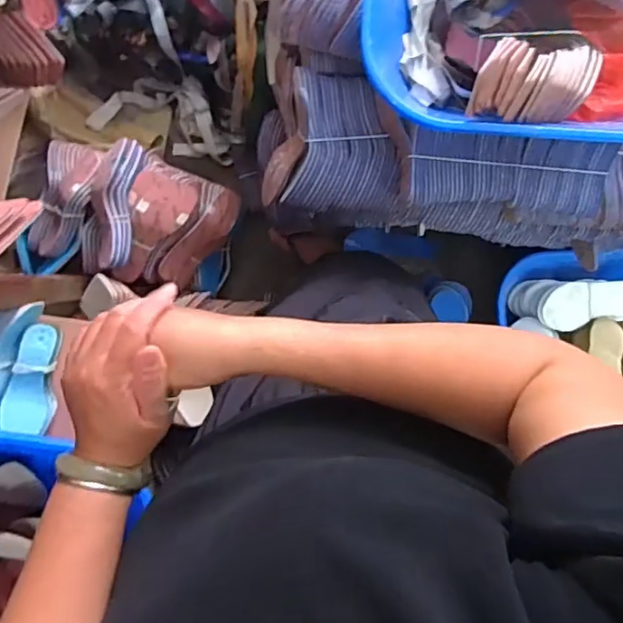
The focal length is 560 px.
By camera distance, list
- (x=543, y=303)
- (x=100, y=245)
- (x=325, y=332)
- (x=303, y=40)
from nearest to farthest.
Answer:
1. (x=325, y=332)
2. (x=303, y=40)
3. (x=100, y=245)
4. (x=543, y=303)

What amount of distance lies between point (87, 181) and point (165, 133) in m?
0.33

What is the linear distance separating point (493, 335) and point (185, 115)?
110.2 cm

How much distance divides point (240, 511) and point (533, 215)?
80.0 centimetres

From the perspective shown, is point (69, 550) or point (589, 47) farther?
point (589, 47)

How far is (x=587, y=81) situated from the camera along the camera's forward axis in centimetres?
70.7

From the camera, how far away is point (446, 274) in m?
1.32

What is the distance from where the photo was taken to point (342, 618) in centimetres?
22.4

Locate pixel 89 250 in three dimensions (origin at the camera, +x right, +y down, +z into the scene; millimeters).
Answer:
(-417, -125, 1098)

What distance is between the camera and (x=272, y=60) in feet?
3.65

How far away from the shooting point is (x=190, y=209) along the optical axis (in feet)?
3.54

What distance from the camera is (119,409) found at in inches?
16.99

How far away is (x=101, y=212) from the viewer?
105.1 centimetres

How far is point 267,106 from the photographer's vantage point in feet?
3.79

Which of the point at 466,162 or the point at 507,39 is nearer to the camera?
the point at 507,39

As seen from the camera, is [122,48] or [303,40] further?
[122,48]

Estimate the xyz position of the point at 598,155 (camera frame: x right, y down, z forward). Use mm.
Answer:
(466, -255, 850)

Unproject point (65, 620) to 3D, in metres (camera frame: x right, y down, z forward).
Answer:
(-0.154, 0.191, 0.409)

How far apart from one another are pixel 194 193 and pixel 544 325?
825 mm

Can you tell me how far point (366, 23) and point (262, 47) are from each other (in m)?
0.48

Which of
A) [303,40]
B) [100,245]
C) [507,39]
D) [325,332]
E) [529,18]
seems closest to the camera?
[325,332]

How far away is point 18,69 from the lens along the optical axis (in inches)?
34.06

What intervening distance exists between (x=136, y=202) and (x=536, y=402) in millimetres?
869
